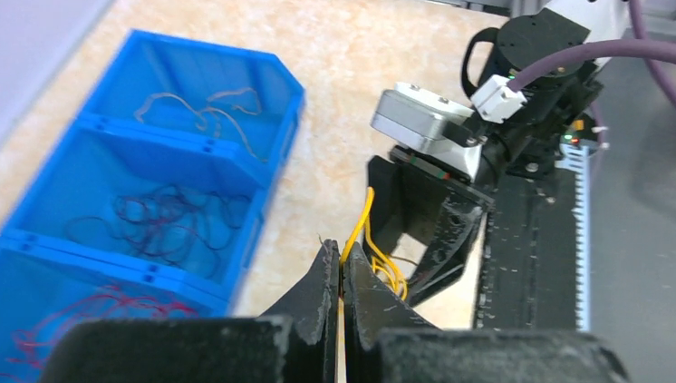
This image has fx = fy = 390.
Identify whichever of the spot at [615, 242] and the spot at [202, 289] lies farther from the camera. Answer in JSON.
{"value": "spot at [615, 242]"}

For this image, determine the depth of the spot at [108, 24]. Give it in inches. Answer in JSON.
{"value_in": 27.6}

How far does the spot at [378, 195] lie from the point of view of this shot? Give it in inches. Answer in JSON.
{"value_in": 10.9}

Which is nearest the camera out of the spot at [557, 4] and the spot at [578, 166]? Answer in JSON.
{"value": "spot at [557, 4]"}

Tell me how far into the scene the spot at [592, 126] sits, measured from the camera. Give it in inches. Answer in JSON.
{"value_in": 23.0}

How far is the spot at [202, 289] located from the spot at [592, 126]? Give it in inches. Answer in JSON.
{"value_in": 23.1}

